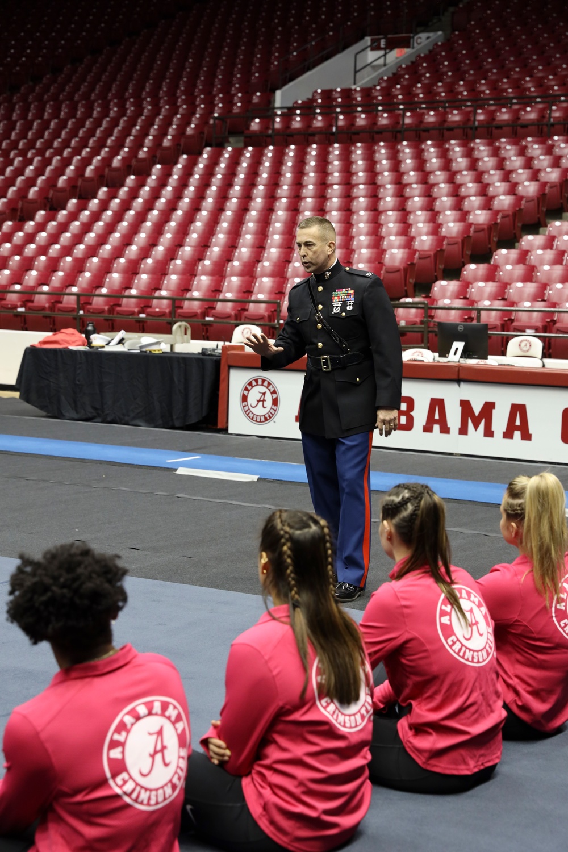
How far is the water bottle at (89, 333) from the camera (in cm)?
1208.6
